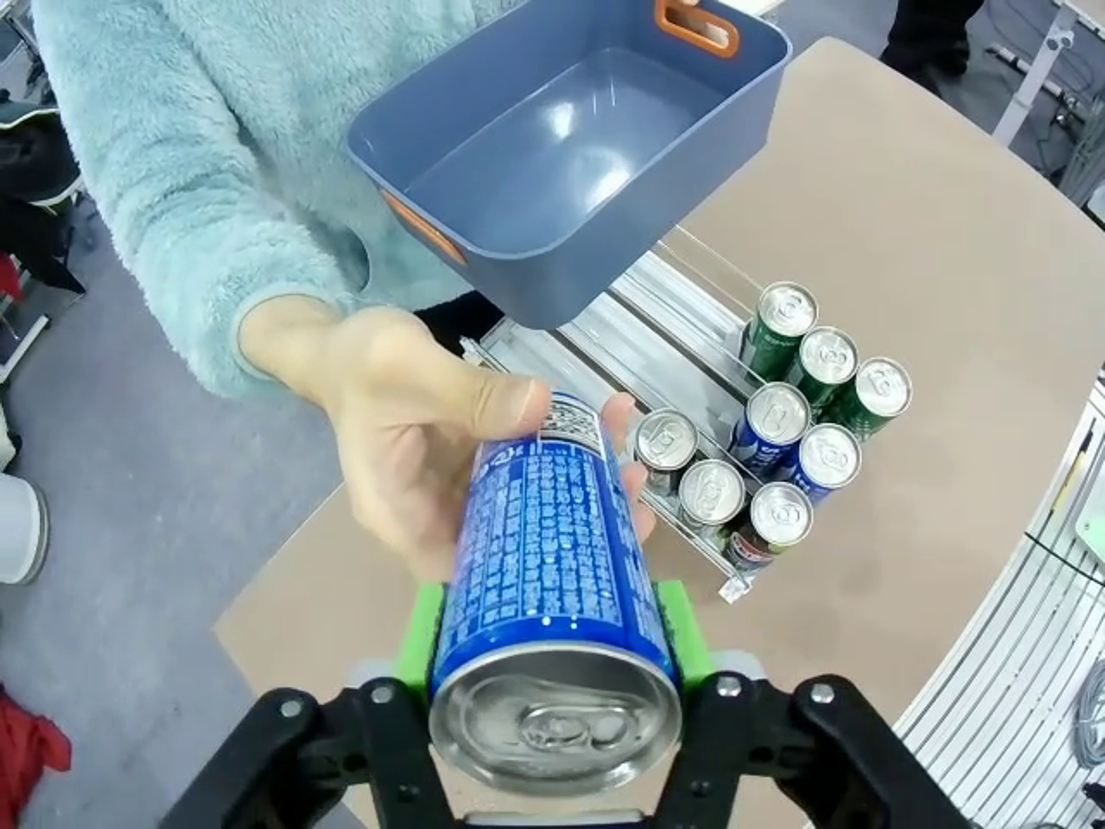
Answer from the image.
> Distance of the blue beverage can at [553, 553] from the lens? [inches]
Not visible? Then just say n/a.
roughly 4.8 inches
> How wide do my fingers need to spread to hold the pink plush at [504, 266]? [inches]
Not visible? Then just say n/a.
n/a
